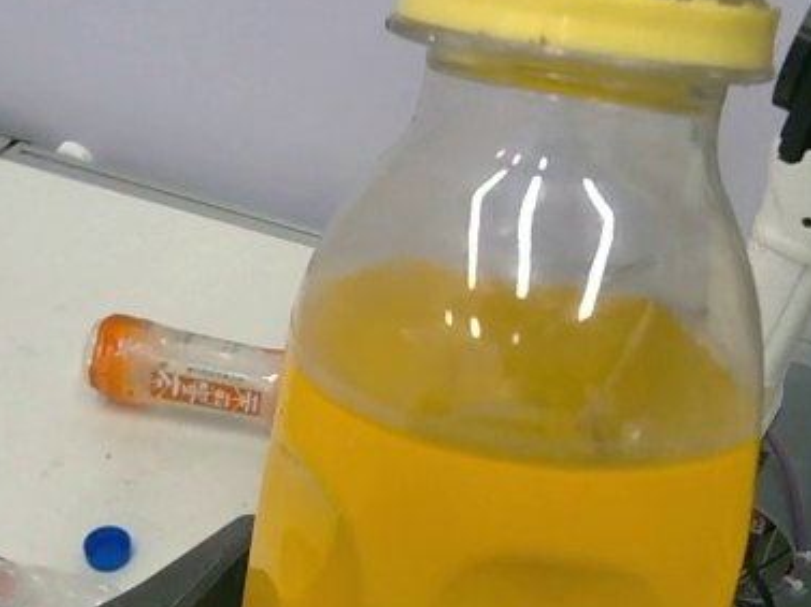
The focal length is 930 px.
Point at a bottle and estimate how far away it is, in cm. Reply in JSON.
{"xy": [513, 470], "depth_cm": 7.4}
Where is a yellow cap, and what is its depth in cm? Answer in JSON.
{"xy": [620, 22], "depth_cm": 7.2}
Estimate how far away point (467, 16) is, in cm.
7.4
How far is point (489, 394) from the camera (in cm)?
7.5
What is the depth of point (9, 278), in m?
0.803
